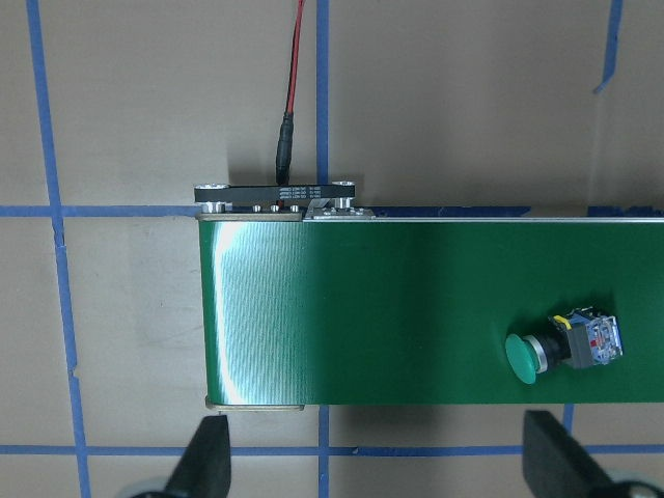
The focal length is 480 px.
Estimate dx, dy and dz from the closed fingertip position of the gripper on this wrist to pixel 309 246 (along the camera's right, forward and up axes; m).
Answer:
(-0.031, 0.204, 0.061)

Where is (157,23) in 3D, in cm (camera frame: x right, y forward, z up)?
(-14.8, 39.9, 18.9)

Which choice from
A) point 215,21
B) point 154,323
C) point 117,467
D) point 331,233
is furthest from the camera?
point 117,467

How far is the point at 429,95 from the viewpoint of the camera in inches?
16.24

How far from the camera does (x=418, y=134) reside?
1.373 feet

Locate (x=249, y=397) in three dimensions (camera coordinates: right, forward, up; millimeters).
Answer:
(-68, 384, -117)

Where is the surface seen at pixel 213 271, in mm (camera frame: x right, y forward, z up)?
(-93, 367, -15)

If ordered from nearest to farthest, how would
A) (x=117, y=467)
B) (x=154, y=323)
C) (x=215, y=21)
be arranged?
(x=215, y=21), (x=154, y=323), (x=117, y=467)

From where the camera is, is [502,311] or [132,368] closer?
[502,311]

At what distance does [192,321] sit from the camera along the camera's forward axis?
17.75 inches

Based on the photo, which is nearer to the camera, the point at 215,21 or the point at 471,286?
the point at 471,286

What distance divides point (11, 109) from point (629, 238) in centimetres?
51.5

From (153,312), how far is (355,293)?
0.203m

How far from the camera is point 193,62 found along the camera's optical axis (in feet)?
1.331

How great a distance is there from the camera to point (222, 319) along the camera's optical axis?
0.374 metres

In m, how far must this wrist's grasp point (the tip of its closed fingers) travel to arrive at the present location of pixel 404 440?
0.346

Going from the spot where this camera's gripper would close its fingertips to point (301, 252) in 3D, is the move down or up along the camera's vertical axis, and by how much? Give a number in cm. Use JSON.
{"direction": "up", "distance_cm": 5.6}

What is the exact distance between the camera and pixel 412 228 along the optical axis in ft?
1.187

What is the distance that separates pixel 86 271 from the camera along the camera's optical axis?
44.1 centimetres

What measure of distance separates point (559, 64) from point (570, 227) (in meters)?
0.149

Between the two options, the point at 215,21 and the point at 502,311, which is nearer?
the point at 502,311

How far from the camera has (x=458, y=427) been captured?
47.3 cm

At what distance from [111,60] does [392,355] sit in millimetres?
338

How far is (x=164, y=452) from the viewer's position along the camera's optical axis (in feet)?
1.566

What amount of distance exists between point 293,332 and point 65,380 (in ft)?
0.817

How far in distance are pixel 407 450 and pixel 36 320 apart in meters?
0.377

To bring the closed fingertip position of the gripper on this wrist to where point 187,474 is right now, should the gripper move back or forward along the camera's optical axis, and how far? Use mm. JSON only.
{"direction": "back", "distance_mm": 47}
